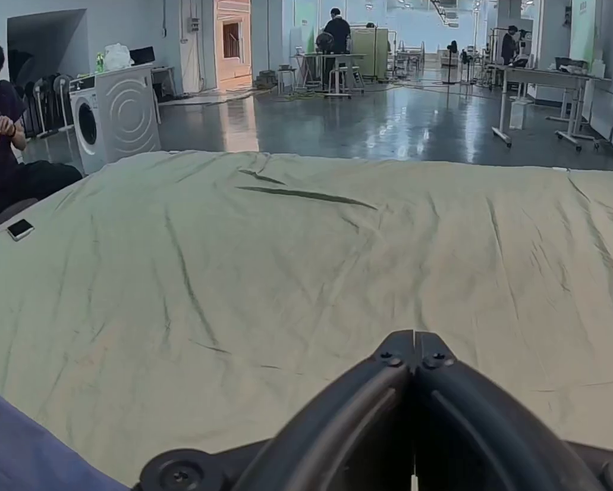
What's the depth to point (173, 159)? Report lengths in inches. About 46.9in.
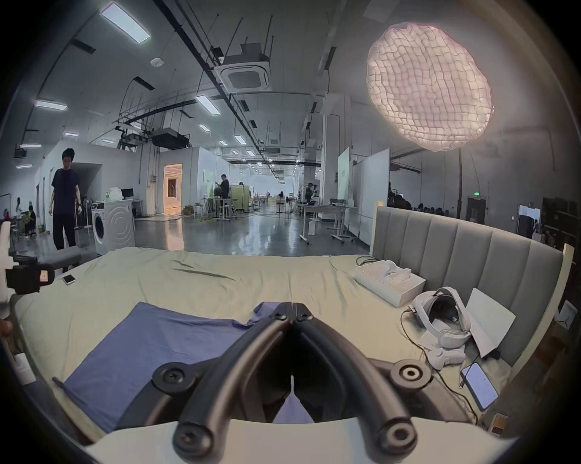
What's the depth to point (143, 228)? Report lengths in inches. About 151.5in.
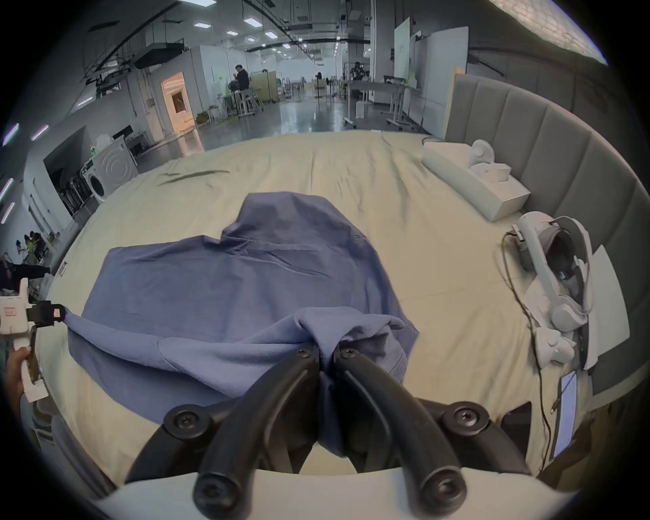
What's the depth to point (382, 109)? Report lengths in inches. About 138.1in.
